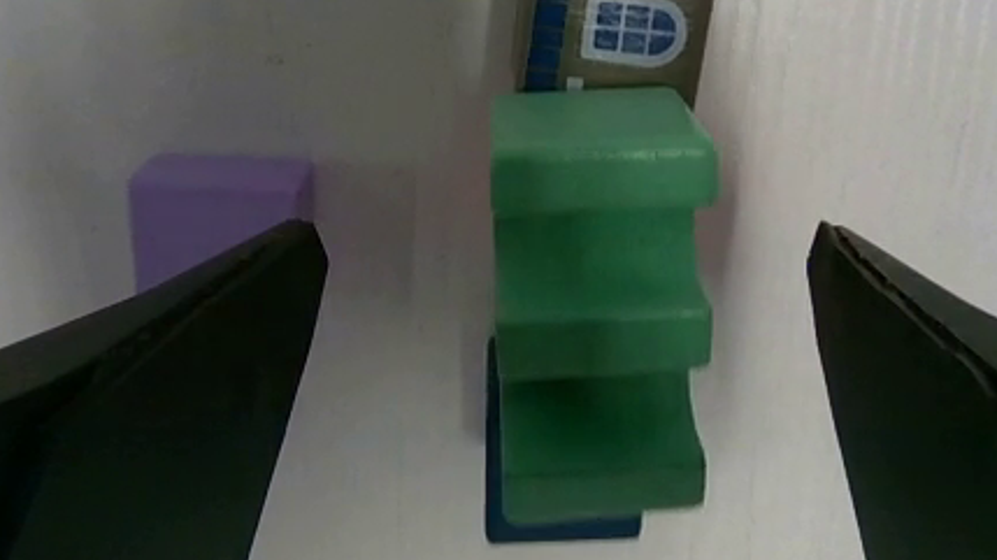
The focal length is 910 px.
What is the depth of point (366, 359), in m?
0.19
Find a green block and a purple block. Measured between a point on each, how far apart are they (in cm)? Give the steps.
Green block: at (593, 447), depth ≈ 13.3 cm
Purple block: at (196, 203), depth ≈ 16.0 cm
Gap across the image ≈ 7.8 cm
Depth gap = 16.0 - 13.3 = 2.7 cm
Straight-line distance = √(gap across the image² + depth gap²) = √(7.8² + 2.7²) = 8.3 cm
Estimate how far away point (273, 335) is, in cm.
12.9
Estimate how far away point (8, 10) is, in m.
0.16
